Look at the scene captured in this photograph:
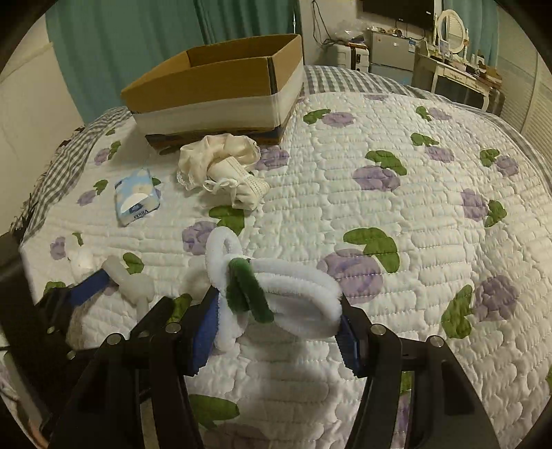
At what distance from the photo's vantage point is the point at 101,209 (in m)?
0.228

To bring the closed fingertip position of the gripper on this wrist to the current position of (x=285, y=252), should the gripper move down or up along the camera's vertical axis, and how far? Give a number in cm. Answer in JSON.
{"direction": "up", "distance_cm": 2.0}

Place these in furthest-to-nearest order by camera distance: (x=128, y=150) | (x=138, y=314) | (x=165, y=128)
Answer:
(x=128, y=150)
(x=165, y=128)
(x=138, y=314)

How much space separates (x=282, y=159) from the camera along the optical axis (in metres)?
0.229

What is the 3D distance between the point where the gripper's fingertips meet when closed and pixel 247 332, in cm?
4.3

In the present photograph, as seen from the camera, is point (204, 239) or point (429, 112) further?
point (429, 112)

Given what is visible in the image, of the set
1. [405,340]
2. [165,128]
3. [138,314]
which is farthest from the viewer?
[165,128]

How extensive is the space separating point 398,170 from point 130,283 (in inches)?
11.28

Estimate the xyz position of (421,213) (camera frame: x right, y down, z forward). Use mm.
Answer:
(132, -16, 158)

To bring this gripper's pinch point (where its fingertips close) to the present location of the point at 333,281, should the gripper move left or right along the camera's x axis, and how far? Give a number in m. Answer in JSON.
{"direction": "right", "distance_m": 0.028}

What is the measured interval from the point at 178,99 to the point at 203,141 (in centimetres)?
6.6

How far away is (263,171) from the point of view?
8.85 inches

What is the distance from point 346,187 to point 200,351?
181 millimetres

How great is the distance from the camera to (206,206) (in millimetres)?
218

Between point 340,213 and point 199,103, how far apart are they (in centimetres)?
19.3

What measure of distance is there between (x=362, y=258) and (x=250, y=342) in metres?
0.103

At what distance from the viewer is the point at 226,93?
186mm

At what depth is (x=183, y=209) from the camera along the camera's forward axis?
0.217 meters

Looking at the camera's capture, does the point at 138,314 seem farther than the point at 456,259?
Yes

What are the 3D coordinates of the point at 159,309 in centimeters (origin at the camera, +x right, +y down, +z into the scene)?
(-8.7, 5.9, 13.7)

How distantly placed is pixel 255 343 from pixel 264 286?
6.7cm

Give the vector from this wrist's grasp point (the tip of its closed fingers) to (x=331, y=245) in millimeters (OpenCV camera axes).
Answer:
(43, -26, 33)

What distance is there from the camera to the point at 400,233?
154mm

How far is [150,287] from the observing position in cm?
16.4

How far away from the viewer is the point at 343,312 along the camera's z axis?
90mm

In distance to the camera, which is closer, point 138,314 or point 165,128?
point 138,314

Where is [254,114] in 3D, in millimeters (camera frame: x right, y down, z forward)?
(-23, -128, 207)
